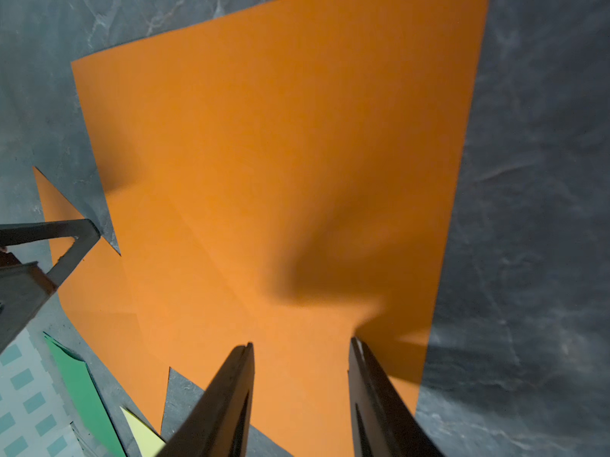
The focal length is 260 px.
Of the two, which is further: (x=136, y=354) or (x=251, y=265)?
(x=136, y=354)

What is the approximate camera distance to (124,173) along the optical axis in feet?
0.469

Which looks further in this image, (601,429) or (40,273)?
(40,273)

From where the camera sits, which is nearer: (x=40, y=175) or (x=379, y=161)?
(x=379, y=161)

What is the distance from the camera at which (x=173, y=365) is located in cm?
19.2

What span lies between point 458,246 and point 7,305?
0.180m

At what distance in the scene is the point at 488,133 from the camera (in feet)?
0.199

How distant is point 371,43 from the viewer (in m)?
0.066

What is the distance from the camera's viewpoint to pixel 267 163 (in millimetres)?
93

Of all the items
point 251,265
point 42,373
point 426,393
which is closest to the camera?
point 426,393

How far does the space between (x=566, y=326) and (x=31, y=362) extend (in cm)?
89.4

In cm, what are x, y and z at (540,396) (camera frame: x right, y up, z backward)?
(6.4, -4.3, -7.4)

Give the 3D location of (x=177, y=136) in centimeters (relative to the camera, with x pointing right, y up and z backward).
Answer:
(-5.8, 3.9, -11.2)

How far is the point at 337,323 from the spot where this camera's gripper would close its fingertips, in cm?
2.1

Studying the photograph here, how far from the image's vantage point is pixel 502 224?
0.214 feet

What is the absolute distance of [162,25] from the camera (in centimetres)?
9.7

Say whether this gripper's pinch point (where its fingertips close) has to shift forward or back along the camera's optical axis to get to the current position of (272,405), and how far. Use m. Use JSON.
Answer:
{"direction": "forward", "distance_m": 0.045}

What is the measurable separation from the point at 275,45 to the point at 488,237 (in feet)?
0.261

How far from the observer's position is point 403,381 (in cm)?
9.4

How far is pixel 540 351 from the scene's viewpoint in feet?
0.230

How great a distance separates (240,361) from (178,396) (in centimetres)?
16.0

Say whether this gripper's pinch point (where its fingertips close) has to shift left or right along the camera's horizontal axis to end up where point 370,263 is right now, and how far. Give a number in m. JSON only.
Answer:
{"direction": "right", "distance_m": 0.024}

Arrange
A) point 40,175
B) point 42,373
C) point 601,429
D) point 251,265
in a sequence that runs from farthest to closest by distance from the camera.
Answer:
point 42,373 > point 40,175 > point 251,265 > point 601,429

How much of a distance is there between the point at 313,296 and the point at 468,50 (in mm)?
84

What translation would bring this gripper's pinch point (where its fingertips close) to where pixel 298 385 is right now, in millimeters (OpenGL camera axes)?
(-1, -22, -28)

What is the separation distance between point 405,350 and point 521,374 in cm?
3.0

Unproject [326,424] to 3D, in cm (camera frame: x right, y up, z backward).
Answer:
(1.0, -8.6, -12.3)
